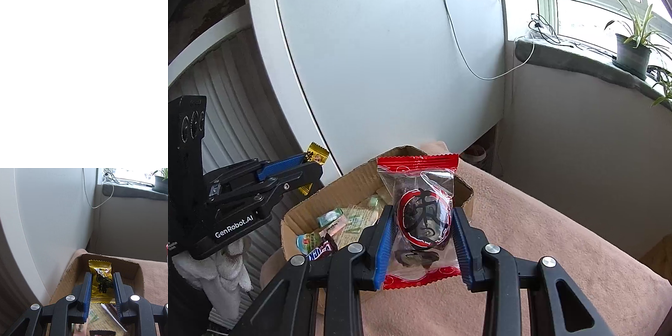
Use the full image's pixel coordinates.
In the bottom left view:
Of the spot at pixel (160, 275) and the spot at pixel (91, 179), the lower depth value goes to the spot at pixel (160, 275).
From the viewpoint of this photo, the spot at pixel (161, 311) is 5.8 cm away.
From the viewpoint of this photo, the open brown cardboard box @ (135, 271) is 28.6 cm away.
Of the spot at pixel (43, 265) and the spot at pixel (25, 223), the lower depth value goes to the spot at pixel (25, 223).
Of the spot at pixel (49, 306) and the spot at pixel (74, 223), the shallower in depth is the spot at pixel (49, 306).
